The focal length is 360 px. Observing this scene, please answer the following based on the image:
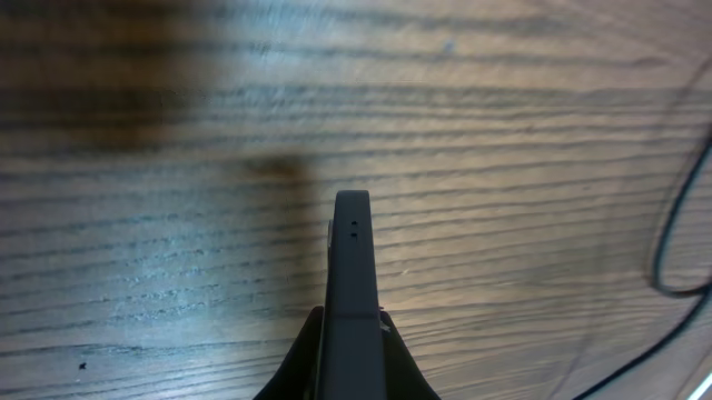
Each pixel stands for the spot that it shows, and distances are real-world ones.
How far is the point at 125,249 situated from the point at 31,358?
4.4 cm

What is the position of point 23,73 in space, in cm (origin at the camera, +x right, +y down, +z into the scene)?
(-7.4, -2.8, 8.0)

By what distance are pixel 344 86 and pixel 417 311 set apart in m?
0.109

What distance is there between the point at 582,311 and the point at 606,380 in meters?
0.124

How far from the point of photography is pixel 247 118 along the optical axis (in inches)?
4.02

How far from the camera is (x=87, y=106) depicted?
86 mm

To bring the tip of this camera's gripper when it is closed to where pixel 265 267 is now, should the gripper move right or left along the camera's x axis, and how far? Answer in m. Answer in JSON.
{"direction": "left", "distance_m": 0.031}

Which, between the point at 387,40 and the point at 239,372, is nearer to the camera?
the point at 387,40

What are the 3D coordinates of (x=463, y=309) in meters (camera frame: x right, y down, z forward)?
(0.053, 0.054, 0.180)

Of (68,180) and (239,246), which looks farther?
(239,246)

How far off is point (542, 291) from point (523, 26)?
0.145 meters

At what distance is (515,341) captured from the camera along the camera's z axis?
21.5 centimetres

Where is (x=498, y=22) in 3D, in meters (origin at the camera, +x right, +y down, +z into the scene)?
(0.048, -0.060, 0.121)

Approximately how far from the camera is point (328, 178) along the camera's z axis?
120mm

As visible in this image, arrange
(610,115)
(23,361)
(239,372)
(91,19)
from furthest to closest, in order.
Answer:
(610,115) → (239,372) → (23,361) → (91,19)

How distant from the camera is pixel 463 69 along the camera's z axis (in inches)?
4.86

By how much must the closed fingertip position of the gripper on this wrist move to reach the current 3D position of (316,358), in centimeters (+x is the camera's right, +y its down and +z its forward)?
(-0.7, -0.4, -2.8)

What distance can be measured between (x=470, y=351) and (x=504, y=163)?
0.362 feet

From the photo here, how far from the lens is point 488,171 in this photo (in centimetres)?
14.8

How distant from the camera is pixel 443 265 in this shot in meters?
0.160

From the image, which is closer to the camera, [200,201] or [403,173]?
[200,201]

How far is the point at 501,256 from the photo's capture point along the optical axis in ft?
0.572

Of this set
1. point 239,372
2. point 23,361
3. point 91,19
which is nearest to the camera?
point 91,19

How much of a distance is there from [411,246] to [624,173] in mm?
129

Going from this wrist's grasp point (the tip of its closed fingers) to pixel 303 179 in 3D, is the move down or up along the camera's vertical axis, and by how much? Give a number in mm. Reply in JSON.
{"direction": "up", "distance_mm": 41}

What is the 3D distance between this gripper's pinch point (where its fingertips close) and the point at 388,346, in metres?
0.026

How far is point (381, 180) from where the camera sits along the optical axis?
0.129 m
